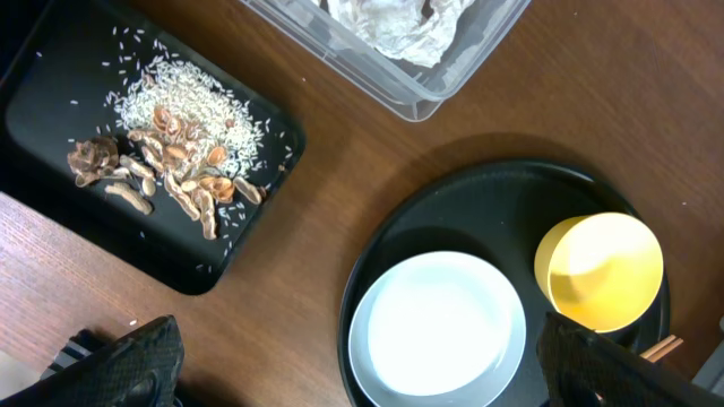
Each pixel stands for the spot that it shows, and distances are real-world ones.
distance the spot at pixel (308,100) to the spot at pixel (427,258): 0.195 metres
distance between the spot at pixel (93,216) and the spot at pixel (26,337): 0.135 metres
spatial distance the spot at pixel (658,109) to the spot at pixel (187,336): 0.556 metres
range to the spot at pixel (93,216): 0.343 metres
